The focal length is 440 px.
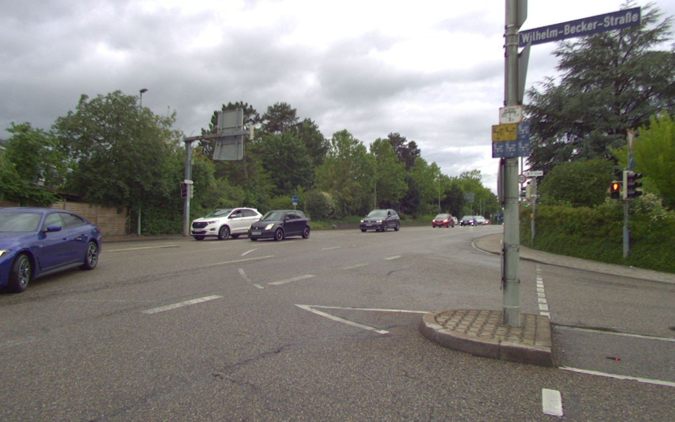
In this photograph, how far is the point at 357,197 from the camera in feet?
162

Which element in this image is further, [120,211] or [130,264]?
[120,211]

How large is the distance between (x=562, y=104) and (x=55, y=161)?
3057cm

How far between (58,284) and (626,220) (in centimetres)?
1638

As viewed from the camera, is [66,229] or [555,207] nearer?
[66,229]

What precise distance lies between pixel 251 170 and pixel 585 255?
139 feet

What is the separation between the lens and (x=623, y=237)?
15.1 metres

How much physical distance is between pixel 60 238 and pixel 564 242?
1641cm

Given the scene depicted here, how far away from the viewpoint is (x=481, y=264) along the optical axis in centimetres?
1268

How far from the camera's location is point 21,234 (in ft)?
26.7

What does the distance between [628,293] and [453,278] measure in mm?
3266

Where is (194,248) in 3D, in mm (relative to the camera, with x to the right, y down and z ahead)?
(-5158, 1310, 15702)

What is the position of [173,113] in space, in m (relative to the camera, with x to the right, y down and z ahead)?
(-12.65, -7.30, 33.40)

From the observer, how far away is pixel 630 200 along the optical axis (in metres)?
15.0

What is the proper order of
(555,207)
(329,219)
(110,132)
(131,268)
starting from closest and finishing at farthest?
(131,268), (555,207), (110,132), (329,219)

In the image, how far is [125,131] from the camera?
2498 cm

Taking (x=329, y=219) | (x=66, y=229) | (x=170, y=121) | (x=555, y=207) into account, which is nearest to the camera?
(x=66, y=229)

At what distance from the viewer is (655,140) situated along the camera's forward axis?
18.1 m

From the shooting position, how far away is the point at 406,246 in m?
18.0

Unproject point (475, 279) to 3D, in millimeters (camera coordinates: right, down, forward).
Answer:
(3073, 1473, 10021)

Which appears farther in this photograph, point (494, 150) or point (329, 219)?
point (329, 219)

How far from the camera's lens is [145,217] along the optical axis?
26815 millimetres

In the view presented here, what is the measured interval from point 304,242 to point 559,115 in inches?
836
